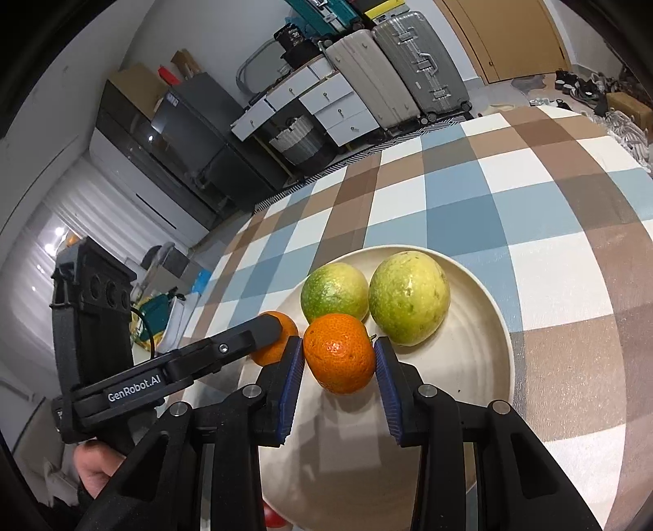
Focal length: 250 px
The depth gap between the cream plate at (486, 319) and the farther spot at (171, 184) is 2.3m.
